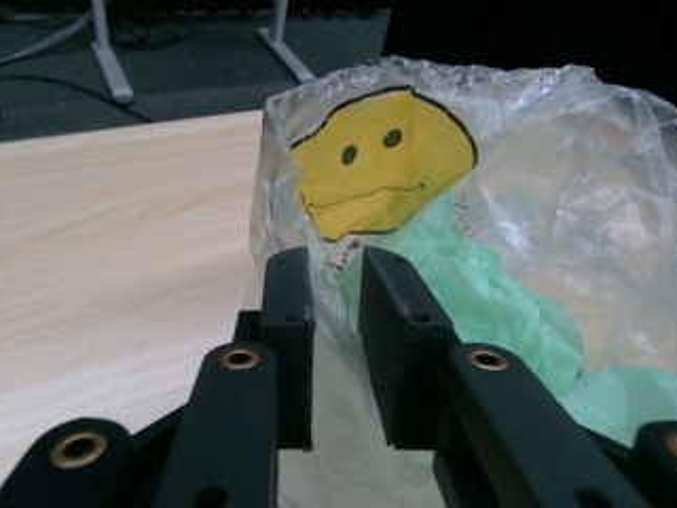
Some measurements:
Q1. which is deeper the bag at pixel <523, 200> or the spot at pixel <223, 250>
A1. spot at pixel <223, 250>

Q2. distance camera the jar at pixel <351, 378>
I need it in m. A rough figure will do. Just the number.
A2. not in this picture

Q3. How far away from the viewer does the spot at pixel <642, 174> sit, in m? A rough figure will do. Just the number.
A3. 0.19

Q4. Tell me the distance from the camera to the spot at pixel <295, 66>. I need it in m. A rough figure will do. Just the number.
A4. 1.95

